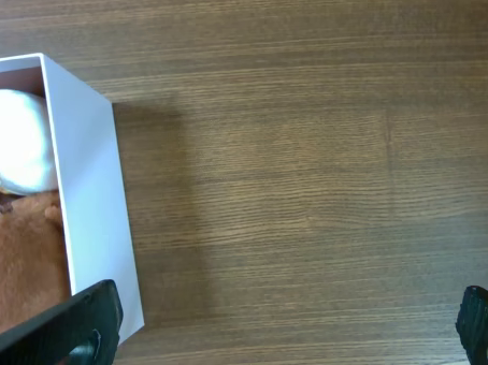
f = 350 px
How far forward, along the gripper's axis, is the white toy from the tips of the jaws? Reply in plain English. -> The forward offset of the white toy from the gripper's fingertips along the gripper's axis is 13.3 cm.
Need the left-right offset of the white toy wrt the fingertips. Reply in plain English. -> Relative to the jaws, the side-to-side position of the white toy is 18.6 cm left.
